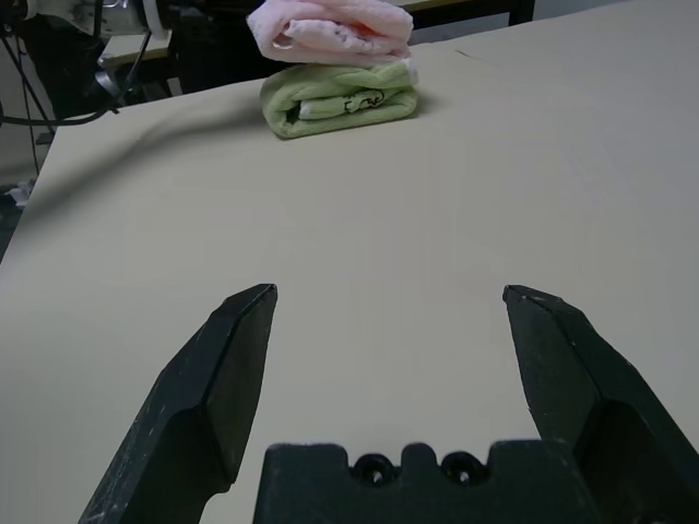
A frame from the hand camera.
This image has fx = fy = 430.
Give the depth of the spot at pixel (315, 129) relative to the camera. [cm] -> about 46.5 cm
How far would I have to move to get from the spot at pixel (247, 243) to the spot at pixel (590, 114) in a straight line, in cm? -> about 38.4 cm
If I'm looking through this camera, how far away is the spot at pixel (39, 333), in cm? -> about 25.5 cm
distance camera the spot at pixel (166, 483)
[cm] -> about 7.2 cm
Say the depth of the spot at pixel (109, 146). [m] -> about 0.485 m
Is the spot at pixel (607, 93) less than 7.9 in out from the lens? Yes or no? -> no
